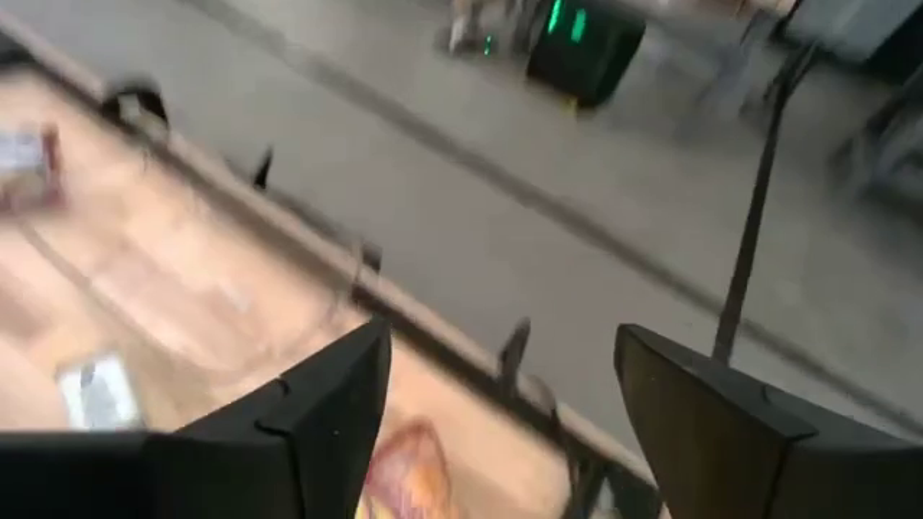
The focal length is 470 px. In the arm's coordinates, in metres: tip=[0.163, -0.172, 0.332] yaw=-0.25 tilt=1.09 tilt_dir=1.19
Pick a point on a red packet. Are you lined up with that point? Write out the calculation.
Red packet: at (404, 462)
Spot straight below the gripper: below the picture
Error right in the picture ≈ 0.021 m
Error up in the picture ≈ 0.077 m
Picture right, in the arm's axes = (cos(yaw), sin(yaw)) = (cos(-0.25), sin(-0.25)) = (0.969, -0.247)
Picture up, in the arm's axes = (-sin(yaw), cos(yaw)) = (0.247, 0.969)
Move = error right × picture right + error up × picture up = 0.021 × (0.969, -0.247) + 0.077 × (0.247, 0.969) = (0.039, 0.069) m
Goal = tip + move = (0.163, -0.172) + (0.039, 0.069) = (0.202, -0.103) m
Length of the move = √(0.039² + 0.069²) = 0.079 m
Lined up (within 0.02 m)? 0.079 ≥ 0.02, so no
